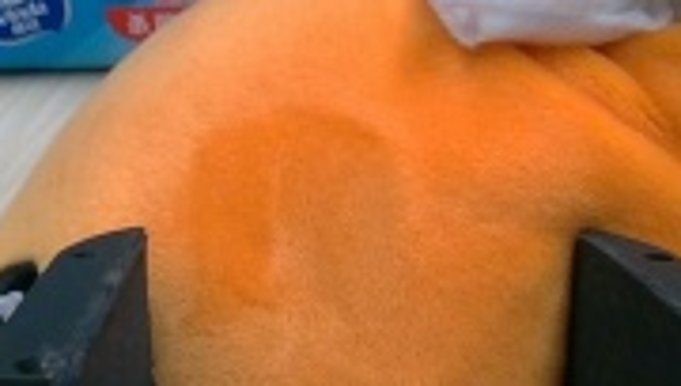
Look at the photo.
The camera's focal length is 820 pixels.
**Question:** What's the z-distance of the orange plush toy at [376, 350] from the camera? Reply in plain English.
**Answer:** That's 9.0 centimeters.

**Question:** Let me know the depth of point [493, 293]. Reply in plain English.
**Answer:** Depth: 9.3 centimeters.

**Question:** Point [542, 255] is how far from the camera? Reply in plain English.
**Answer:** It's 9.5 centimeters away.

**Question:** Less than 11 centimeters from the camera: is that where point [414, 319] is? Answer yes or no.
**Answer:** yes

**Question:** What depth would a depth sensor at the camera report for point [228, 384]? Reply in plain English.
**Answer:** Around 8.8 centimeters.

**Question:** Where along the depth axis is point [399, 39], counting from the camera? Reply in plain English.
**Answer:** About 10.0 centimeters.

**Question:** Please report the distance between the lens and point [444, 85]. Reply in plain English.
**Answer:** Estimated at 9.7 centimeters.

